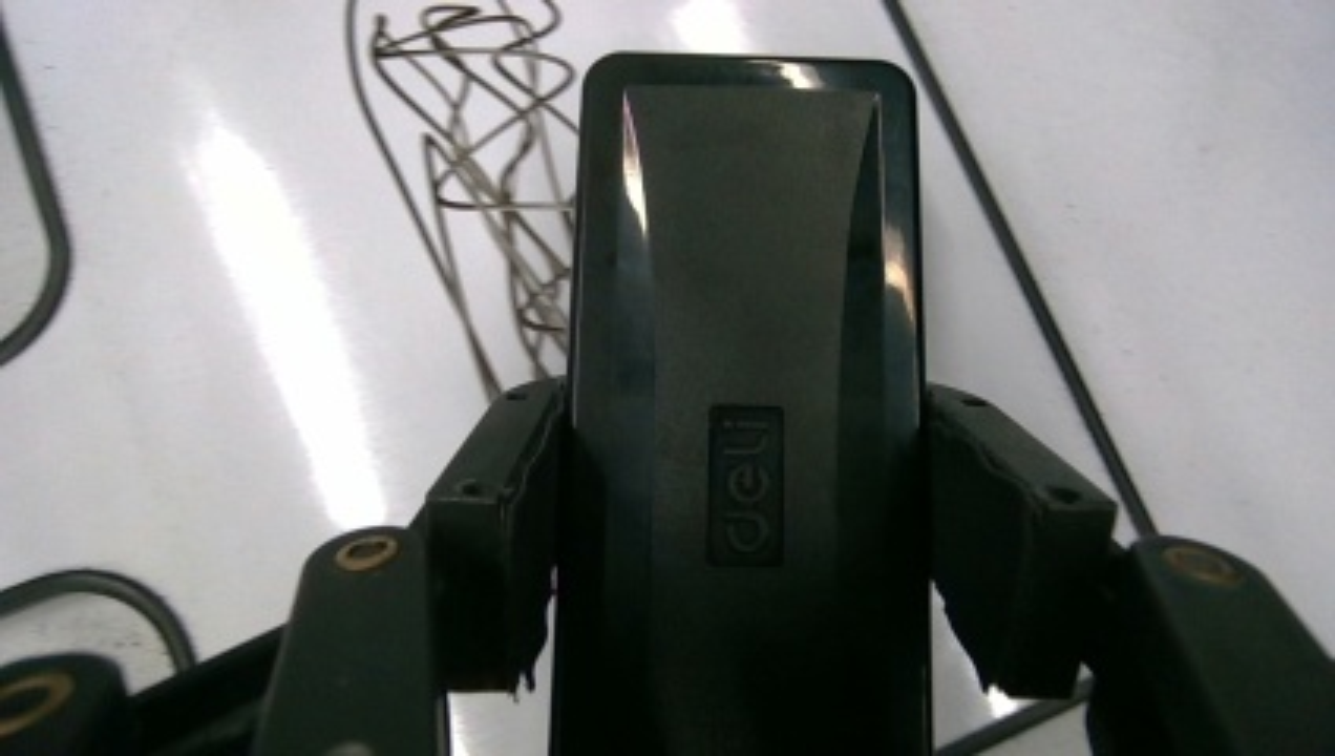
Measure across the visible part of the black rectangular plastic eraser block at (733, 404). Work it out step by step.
Physical size ≈ 4.1 cm
Edge pixels: (571, 404), (917, 404)
Size in pixels = 917 − 571 = 346 px
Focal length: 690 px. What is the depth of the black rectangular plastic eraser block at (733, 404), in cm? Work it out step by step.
Depth = focal length × physical size ÷ size in pixels = 690 × 4.1 ÷ 346 = 8.2 cm
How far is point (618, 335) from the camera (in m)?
0.081
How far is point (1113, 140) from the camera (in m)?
0.140
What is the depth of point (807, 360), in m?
0.081
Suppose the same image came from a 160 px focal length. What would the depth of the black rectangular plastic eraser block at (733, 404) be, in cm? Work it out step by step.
Depth = focal length × physical size ÷ size in pixels = 160 × 4.1 ÷ 346 = 1.9 cm
